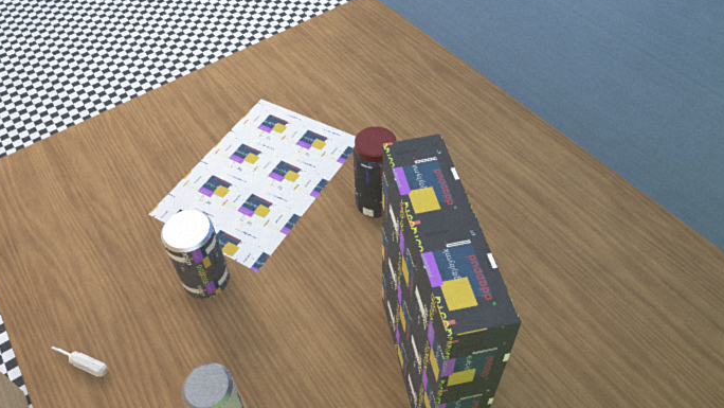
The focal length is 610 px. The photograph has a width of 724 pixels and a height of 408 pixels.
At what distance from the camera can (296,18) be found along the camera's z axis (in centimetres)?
237.8

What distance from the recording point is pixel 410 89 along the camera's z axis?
109.6cm

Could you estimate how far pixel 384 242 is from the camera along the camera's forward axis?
707 mm

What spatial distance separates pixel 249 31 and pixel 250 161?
58.58 inches

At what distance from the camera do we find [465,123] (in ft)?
3.41

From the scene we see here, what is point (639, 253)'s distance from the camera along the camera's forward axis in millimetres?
874

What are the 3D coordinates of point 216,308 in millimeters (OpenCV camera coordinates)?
(-199, 143, 832)

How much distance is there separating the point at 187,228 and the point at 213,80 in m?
0.45

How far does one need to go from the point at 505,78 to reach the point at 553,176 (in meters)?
0.21

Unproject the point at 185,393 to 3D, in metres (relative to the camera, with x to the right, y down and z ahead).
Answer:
(-0.179, 0.192, 0.622)

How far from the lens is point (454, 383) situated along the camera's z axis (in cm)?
54.5

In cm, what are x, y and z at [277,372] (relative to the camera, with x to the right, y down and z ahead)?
(-10.6, 21.1, 77.5)

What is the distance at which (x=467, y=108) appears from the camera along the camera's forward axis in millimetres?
1062

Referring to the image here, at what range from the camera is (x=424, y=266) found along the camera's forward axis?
0.51 m

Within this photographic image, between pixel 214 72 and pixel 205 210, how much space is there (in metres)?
0.33

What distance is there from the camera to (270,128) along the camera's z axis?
1.04 meters

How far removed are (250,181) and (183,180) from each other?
0.359 feet

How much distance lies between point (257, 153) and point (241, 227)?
5.98 inches
